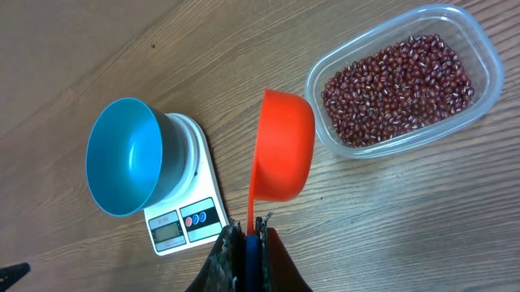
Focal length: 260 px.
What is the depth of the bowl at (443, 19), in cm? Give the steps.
Actual size ≈ 12.2 cm
Opposite edges: (374, 27), (431, 141)
Apparent size = √((431 − 374)² + (141 − 27)²) = 127 px
Distance = focal length × actual size ÷ apparent size = 260 × 12.2 ÷ 127 = 25.0 cm
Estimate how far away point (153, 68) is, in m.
0.51
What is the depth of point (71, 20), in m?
0.47
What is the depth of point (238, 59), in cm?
41.9
